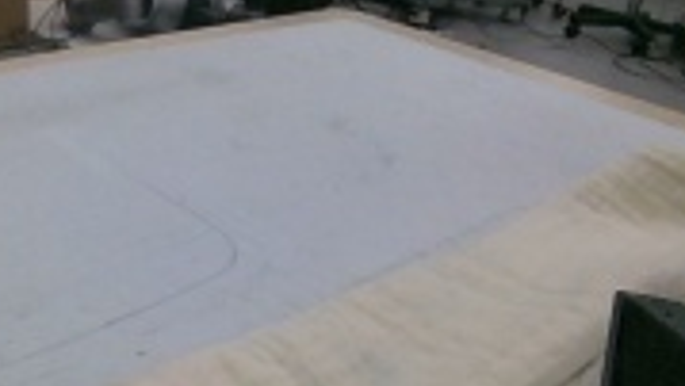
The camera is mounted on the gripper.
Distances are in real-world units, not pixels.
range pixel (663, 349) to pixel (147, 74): 43.3 cm
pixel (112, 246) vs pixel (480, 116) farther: pixel (480, 116)
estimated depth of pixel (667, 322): 9.4 cm
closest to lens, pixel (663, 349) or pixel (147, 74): pixel (663, 349)
